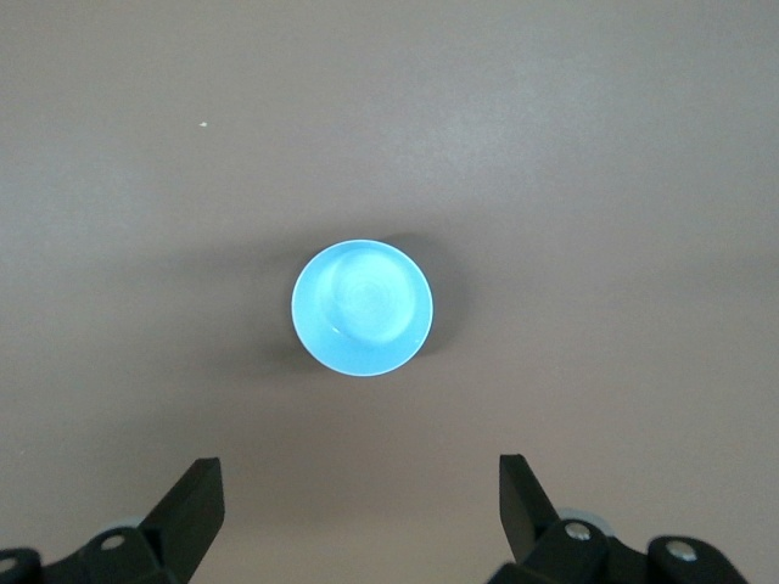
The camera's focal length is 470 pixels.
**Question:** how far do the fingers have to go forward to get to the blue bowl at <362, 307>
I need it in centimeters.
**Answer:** It's 28.8 centimeters.

